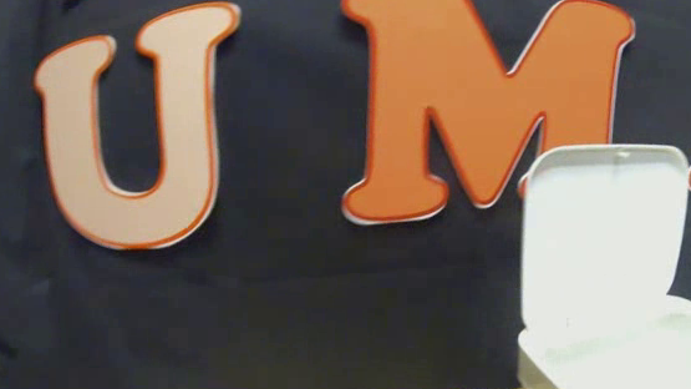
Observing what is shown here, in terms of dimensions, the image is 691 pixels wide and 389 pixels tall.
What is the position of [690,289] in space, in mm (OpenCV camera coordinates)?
(575, 183, 471)

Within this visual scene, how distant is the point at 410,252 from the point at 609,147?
0.268 meters

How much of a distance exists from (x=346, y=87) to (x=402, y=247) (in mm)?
218

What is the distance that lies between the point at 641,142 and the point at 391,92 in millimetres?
344

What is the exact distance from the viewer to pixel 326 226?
0.460 m

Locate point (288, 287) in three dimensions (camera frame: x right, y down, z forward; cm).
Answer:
(-7.6, 12.7, 48.6)

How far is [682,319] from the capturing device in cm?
28.9

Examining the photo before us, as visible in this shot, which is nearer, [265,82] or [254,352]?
[265,82]

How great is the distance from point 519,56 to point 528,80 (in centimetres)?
3.3

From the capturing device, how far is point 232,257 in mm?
475

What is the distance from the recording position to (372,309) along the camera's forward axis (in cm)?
49.5

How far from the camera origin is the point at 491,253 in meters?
0.471

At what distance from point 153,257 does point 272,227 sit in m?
0.176

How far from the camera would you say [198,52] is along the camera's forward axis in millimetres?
408

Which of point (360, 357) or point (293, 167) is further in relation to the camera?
point (360, 357)

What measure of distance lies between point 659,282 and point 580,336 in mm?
124

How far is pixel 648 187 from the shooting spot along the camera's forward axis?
0.297m

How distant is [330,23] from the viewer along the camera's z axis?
40.1 cm

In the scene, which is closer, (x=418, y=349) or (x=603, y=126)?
(x=603, y=126)

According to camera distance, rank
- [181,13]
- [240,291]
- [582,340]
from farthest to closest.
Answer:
[240,291]
[181,13]
[582,340]

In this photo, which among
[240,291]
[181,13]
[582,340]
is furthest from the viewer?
[240,291]

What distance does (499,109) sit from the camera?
41.3 centimetres

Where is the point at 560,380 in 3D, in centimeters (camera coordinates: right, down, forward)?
(14.9, 15.8, 23.1)
